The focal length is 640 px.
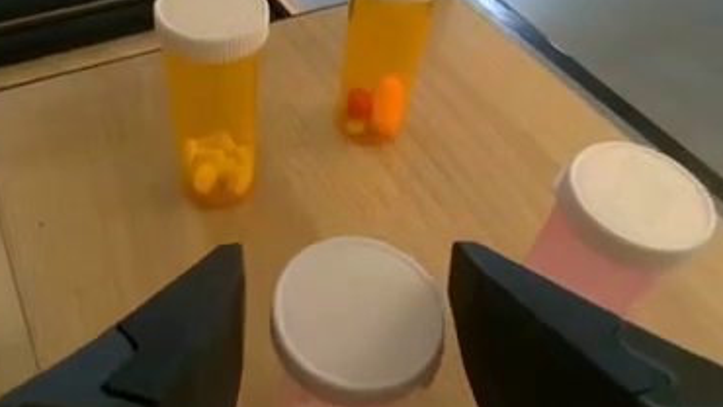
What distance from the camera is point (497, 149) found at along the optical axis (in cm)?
21.4

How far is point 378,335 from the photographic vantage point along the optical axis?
0.095 m

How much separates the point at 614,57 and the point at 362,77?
203.5cm

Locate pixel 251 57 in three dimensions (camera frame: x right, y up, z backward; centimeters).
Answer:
(-2.6, 3.4, -14.6)

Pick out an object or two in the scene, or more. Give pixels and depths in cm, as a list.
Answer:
- yellow bottle [212,90]: 15.1 cm
- upright pink bottle [356,345]: 9.3 cm

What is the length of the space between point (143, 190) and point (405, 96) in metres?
0.087

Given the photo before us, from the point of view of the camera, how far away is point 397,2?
0.169 metres

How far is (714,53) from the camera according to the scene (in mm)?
2112

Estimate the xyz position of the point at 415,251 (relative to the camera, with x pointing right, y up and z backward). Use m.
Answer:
(0.015, -0.013, -0.183)

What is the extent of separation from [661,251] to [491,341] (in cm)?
4.4

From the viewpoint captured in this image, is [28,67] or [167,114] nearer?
[167,114]

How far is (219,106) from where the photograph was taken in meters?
0.156

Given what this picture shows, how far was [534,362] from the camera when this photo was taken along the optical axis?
0.262 feet

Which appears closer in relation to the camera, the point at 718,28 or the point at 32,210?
the point at 32,210

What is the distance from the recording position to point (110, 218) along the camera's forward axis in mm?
175

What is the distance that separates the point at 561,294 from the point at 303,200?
0.366ft

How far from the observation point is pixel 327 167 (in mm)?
199

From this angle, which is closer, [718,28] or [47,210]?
[47,210]
